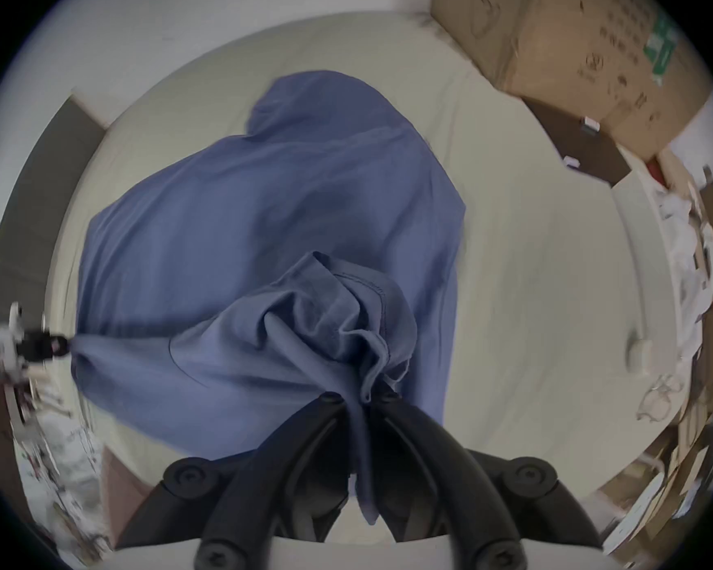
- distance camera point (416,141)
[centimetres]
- Approximately 21.0cm.
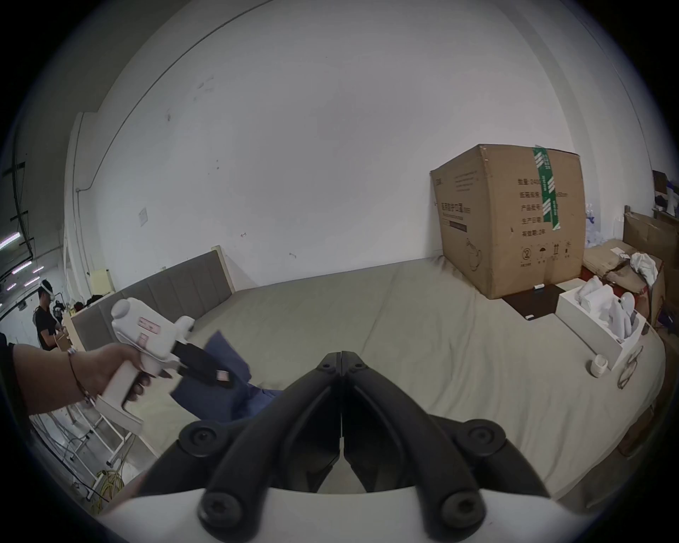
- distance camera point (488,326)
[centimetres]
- Approximately 43.8cm.
